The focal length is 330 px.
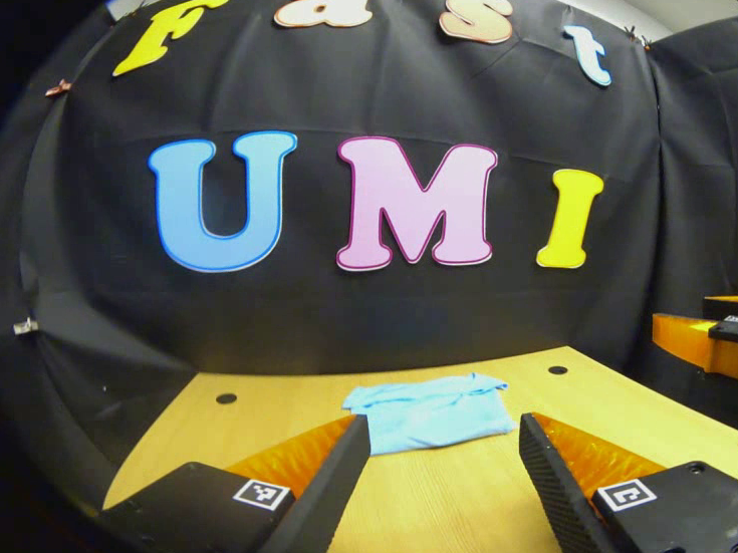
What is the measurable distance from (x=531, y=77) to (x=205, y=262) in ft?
3.050

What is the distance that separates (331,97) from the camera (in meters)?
0.594

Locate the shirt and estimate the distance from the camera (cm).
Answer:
(430, 411), 58.6 cm

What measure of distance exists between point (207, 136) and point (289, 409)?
2.186 feet

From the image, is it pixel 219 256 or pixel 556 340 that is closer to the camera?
pixel 219 256

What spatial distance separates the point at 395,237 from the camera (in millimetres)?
678

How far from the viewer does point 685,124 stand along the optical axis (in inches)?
22.04

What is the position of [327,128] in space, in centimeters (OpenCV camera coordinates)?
(-10.3, -34.0, 60.9)

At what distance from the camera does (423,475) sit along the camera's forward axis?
0.409 meters

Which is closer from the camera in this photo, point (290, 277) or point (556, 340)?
point (290, 277)

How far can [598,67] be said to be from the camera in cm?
61.3

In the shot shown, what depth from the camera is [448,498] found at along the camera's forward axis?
34.8 centimetres

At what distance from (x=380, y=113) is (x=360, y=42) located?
23.3 centimetres

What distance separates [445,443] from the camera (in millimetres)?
476

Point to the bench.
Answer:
(448,529)

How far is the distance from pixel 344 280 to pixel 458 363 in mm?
390

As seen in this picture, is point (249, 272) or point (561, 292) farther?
point (561, 292)

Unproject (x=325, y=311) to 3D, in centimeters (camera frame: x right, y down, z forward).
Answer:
(-9.8, 8.6, 71.3)

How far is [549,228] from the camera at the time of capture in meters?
0.709
